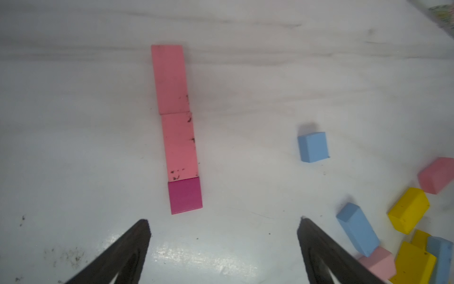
the magenta square block left-right relation to gripper	Left.
camera range to the magenta square block	0.153 meters.
